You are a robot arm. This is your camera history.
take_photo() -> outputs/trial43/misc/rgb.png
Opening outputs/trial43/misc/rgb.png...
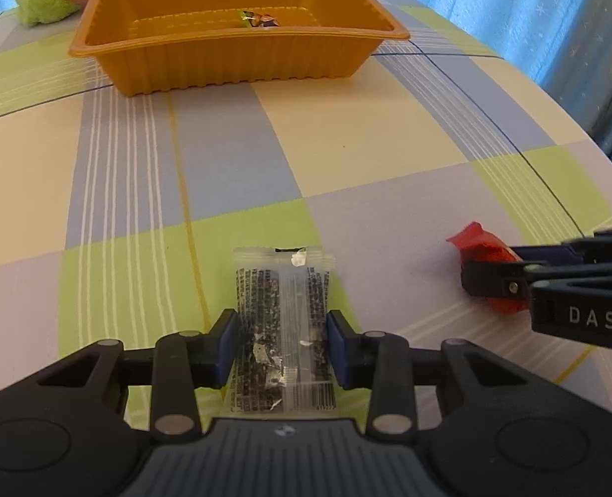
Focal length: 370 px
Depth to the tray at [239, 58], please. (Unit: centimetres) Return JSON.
{"estimate_cm": 25.8}
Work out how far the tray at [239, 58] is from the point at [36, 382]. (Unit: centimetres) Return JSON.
{"estimate_cm": 26.4}
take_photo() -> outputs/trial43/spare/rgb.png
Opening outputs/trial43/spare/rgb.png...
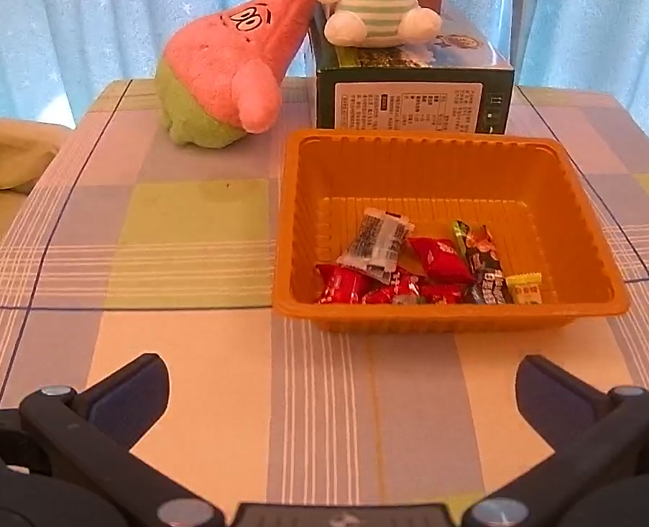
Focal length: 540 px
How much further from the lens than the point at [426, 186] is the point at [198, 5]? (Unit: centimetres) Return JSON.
{"estimate_cm": 28.3}
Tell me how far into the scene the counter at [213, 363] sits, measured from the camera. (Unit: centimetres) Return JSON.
{"estimate_cm": 40.6}
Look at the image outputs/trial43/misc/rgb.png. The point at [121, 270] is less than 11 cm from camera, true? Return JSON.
{"estimate": false}
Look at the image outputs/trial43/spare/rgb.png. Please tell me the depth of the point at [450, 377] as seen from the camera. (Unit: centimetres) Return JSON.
{"estimate_cm": 39.9}
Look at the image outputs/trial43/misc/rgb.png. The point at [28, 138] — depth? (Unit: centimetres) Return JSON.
{"estimate_cm": 22.6}
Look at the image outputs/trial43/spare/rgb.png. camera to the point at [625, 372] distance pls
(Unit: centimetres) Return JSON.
{"estimate_cm": 39.3}
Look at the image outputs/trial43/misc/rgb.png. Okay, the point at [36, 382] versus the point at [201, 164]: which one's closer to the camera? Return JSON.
{"estimate": "point at [36, 382]"}
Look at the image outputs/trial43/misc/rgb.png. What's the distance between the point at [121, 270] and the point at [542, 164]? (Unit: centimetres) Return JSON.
{"estimate_cm": 35.0}
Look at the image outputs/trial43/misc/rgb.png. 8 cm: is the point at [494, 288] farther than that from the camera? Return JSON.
{"estimate": true}
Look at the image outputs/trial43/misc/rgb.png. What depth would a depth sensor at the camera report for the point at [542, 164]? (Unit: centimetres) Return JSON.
{"estimate_cm": 29.1}
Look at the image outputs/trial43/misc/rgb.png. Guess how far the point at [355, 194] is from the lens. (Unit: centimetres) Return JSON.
{"estimate_cm": 23.5}
